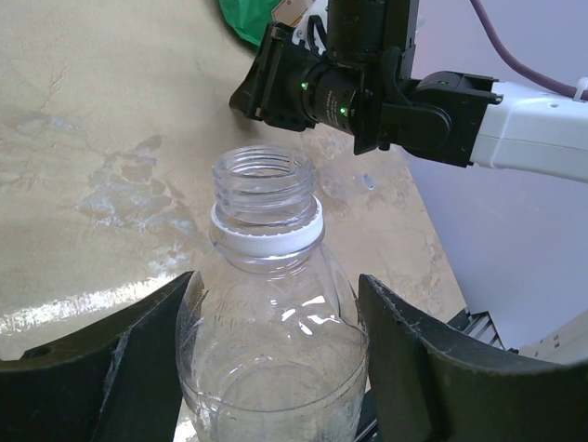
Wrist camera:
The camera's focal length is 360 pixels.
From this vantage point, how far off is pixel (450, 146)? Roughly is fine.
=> Maybe 28 cm.
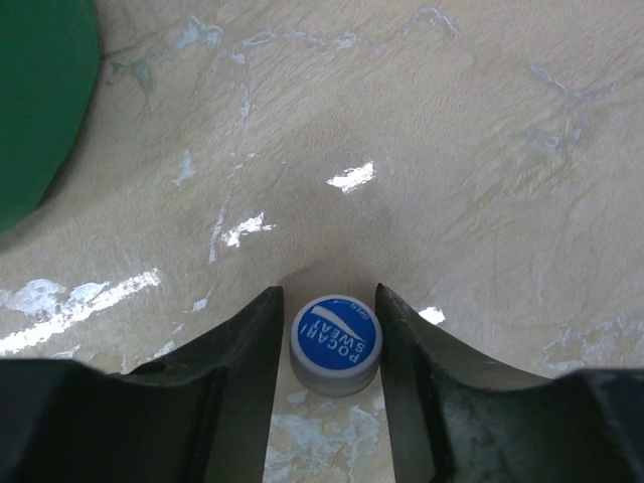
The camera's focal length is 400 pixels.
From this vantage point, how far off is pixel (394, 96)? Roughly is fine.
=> Maybe 15 cm.
